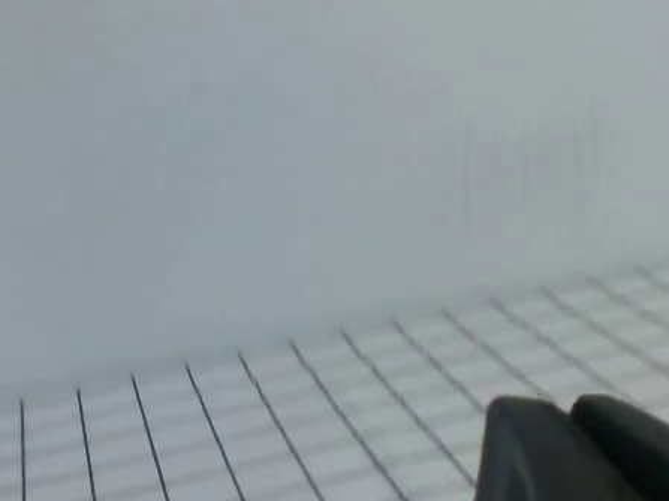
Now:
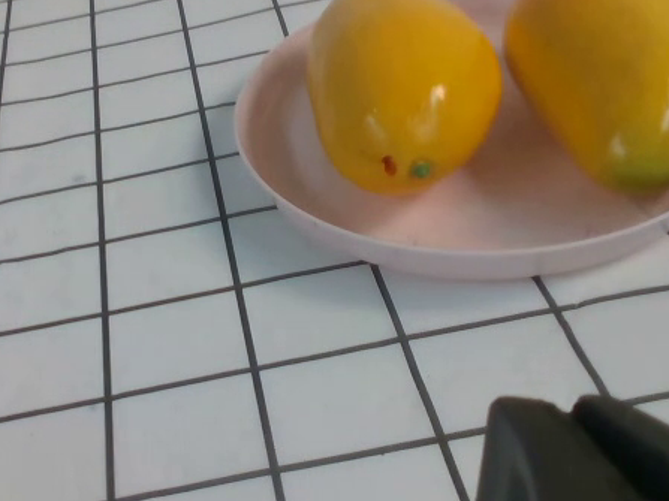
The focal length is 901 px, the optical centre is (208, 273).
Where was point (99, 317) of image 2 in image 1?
out of view
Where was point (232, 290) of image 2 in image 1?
out of view
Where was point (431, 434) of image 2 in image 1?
out of view
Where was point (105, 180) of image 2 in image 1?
out of view
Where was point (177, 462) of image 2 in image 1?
out of view
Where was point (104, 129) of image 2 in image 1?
out of view
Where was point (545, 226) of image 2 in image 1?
out of view
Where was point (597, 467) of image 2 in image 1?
on the gripper
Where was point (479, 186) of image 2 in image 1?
out of view
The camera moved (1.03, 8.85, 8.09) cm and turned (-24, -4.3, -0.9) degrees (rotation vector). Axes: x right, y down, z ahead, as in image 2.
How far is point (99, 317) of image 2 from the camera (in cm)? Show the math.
Same point in image 1: out of view, so can't triangulate
Depth by eye ≈ 33.7 cm
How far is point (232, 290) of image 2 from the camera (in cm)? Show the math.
Same point in image 1: out of view, so can't triangulate
Depth by eye ≈ 33.1 cm
